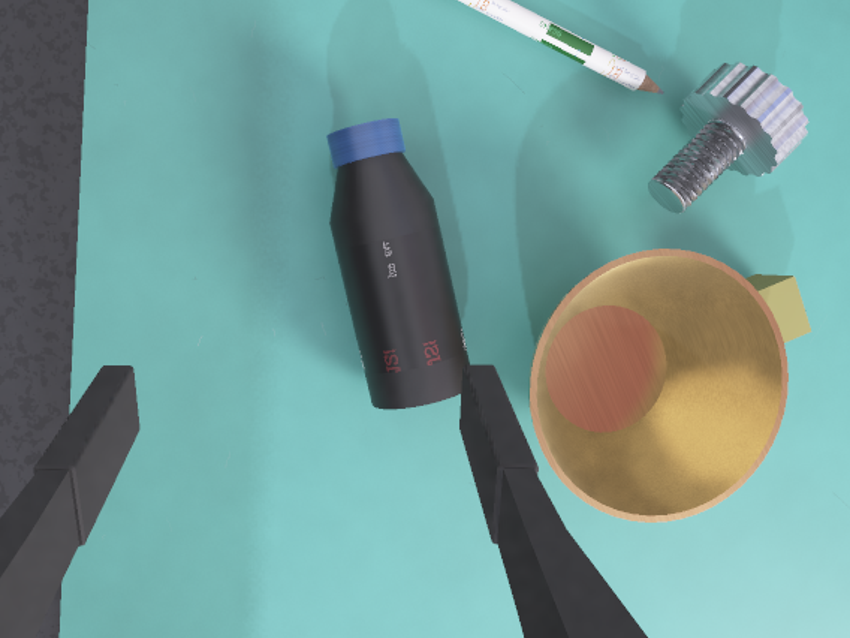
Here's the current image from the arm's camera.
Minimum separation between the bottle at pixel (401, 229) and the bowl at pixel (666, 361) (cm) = 2cm
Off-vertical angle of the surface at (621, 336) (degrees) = 90°
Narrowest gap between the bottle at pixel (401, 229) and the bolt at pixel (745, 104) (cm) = 9cm
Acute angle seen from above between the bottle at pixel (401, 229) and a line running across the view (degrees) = 77°
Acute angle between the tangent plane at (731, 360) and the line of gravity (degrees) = 26°
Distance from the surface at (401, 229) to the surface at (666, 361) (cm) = 15cm
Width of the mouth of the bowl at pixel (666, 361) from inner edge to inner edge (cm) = 10cm
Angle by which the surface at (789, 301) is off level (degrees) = 0°
